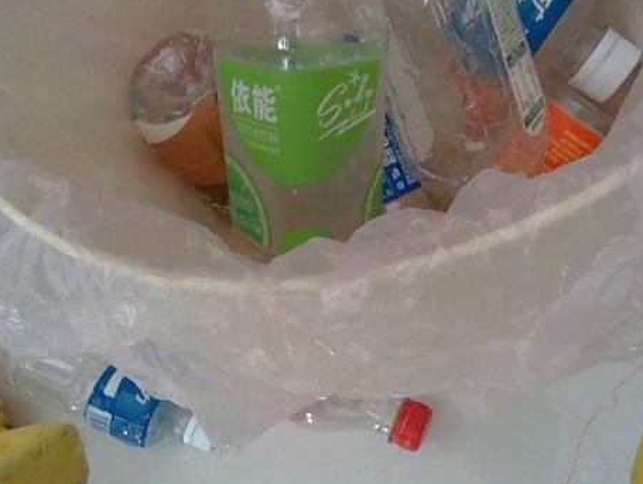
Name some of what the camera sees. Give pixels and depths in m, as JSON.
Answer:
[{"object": "red-capped bottle", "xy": [368, 415], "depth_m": 0.388}, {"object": "green label", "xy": [300, 128], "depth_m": 0.198}]

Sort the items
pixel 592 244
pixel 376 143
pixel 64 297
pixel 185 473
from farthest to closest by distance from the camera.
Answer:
pixel 185 473, pixel 376 143, pixel 64 297, pixel 592 244

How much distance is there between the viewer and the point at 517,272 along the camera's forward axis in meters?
0.095

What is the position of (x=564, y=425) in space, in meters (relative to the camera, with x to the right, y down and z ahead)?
(0.157, 0.118, 0.347)

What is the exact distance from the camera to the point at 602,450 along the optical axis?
1.104 ft

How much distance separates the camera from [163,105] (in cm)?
24.3

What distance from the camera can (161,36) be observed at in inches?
11.11

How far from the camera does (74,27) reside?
23.1cm

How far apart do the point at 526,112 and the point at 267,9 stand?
118mm

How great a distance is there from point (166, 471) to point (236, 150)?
1.006ft

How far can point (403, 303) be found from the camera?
9.9 cm

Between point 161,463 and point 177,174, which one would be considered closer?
point 177,174

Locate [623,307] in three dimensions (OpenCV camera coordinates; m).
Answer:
(0.056, 0.012, 0.099)

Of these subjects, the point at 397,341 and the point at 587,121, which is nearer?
the point at 397,341

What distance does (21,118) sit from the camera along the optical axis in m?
0.183

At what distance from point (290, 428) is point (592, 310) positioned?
0.337 meters

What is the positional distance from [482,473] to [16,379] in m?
0.350

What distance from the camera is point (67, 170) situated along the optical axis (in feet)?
0.629
